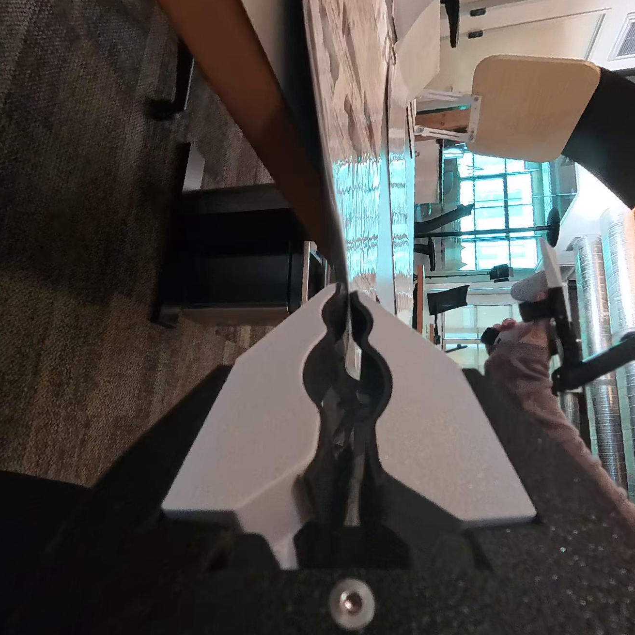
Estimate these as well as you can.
By my estimate, the point at <146, 546> is 6.0 centimeters from the camera.
From the lens, the point at <463, 4> is about 403.8 centimeters away.
The nearer to the camera, of the point at <344, 182> and the point at <380, 542>, is the point at <344, 182>.
